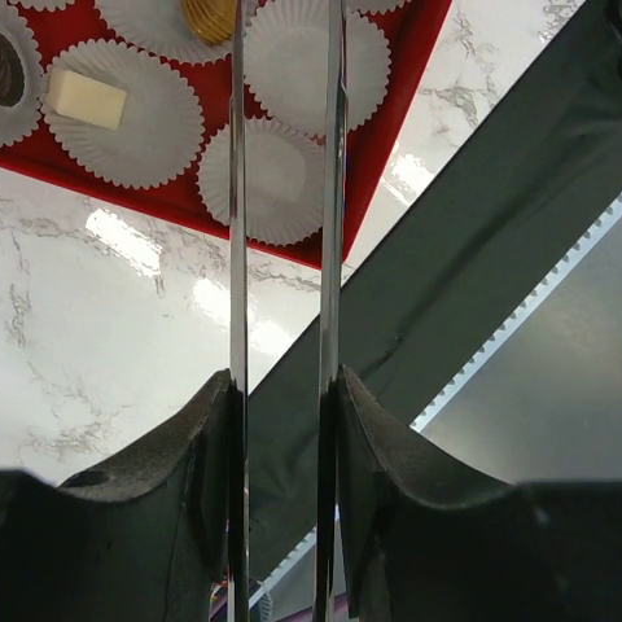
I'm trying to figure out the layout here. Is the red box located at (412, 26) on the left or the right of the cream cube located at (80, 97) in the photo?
Right.
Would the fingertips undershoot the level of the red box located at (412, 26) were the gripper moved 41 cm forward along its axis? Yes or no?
No.
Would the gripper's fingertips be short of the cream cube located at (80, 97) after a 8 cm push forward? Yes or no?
Yes.
